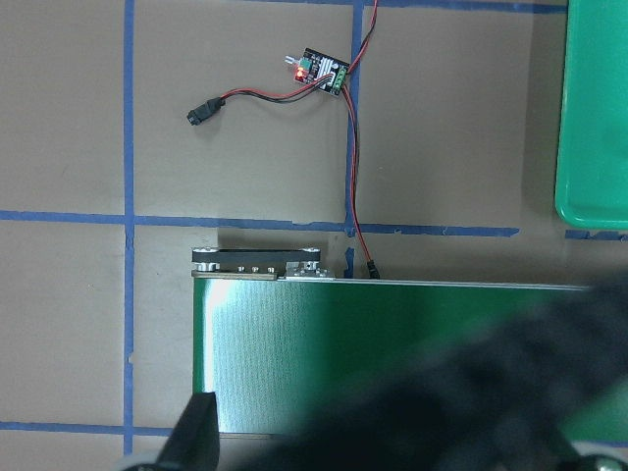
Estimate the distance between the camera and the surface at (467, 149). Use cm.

49.2

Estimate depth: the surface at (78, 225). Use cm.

49.6

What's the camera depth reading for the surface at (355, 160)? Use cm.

49.1

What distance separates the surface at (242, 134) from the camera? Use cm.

48.9

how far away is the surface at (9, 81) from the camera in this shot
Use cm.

48.4

